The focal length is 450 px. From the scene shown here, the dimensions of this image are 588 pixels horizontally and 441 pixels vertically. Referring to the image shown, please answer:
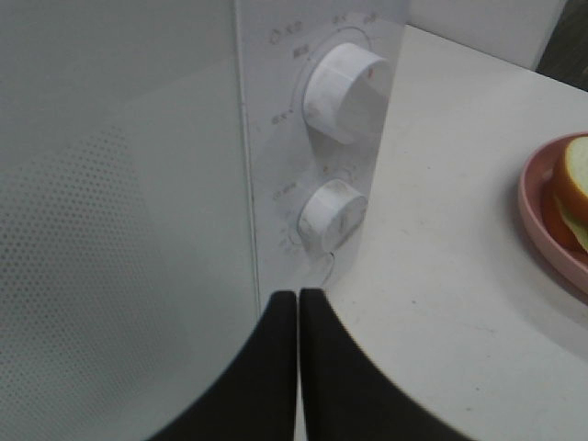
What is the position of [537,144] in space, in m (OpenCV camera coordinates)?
(0.266, -0.061, 0.497)

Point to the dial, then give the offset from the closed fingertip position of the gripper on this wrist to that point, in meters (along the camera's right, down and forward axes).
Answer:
[332,218], offset (0.021, -0.022, 0.117)

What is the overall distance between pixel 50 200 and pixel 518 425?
1.014ft

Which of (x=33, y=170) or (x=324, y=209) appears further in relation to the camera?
(x=324, y=209)

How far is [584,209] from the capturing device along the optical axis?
35.5 cm

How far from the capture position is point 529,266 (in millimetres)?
384

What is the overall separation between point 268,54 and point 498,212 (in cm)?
33.7

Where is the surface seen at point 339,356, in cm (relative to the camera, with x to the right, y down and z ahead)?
(0.9, 2.9, 8.5)

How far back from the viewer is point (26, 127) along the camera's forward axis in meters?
0.115

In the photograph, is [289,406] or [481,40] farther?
[481,40]

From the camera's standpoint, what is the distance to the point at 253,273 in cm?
23.8

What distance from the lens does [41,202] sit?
12.8 cm

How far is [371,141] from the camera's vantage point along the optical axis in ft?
0.859

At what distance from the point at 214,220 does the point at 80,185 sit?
0.065 m

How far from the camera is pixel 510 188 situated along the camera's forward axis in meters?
0.450

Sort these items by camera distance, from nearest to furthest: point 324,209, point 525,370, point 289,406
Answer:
1. point 289,406
2. point 324,209
3. point 525,370

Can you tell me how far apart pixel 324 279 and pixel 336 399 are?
0.858 ft

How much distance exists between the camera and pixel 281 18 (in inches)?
6.30
